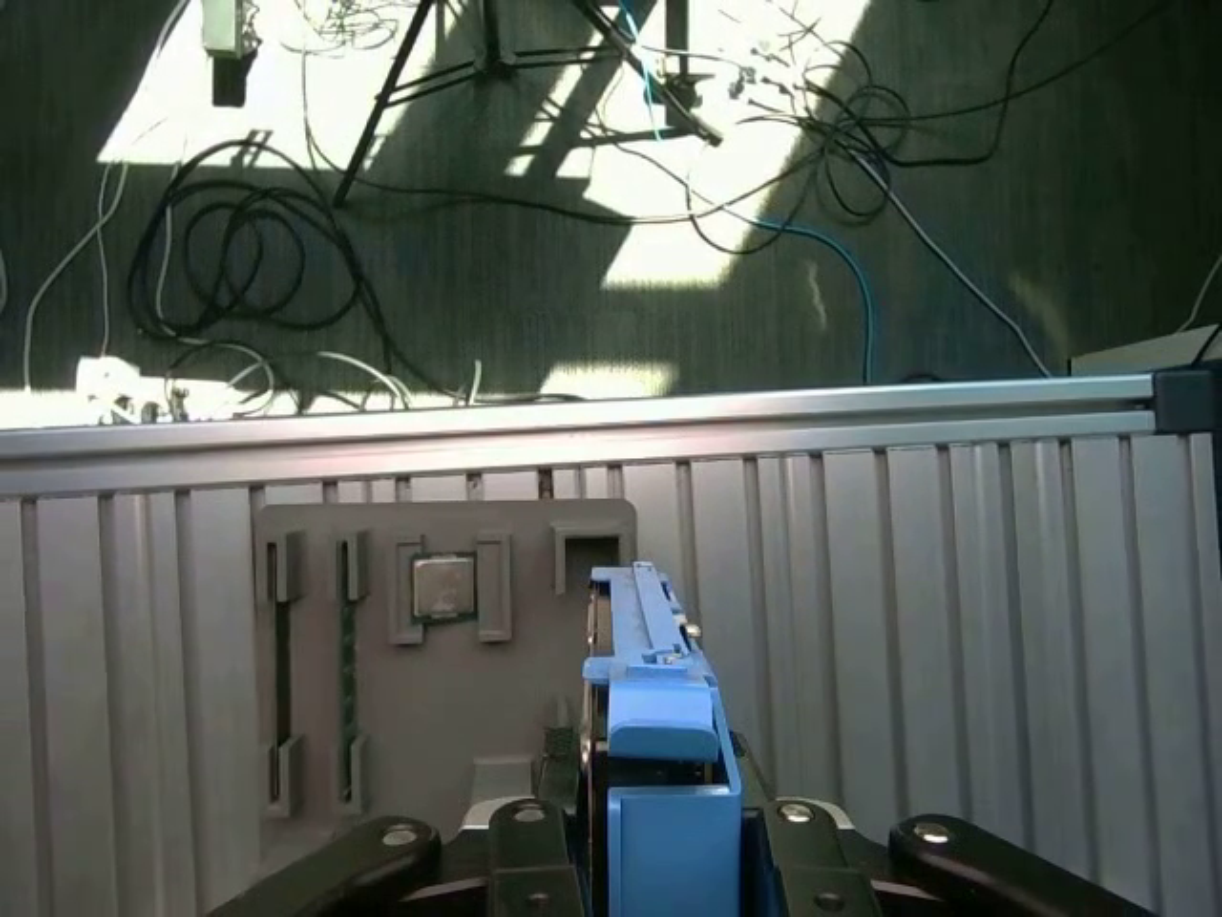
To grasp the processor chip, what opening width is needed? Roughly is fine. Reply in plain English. Around 33 mm, I'd say.
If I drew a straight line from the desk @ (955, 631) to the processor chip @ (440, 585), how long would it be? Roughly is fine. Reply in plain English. Straight line: 305 mm.
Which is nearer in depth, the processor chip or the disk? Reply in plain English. Going with the disk.
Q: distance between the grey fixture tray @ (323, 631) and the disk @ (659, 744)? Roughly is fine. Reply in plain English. approx 335 mm
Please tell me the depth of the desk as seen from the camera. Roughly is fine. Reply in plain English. Depth: 453 mm.
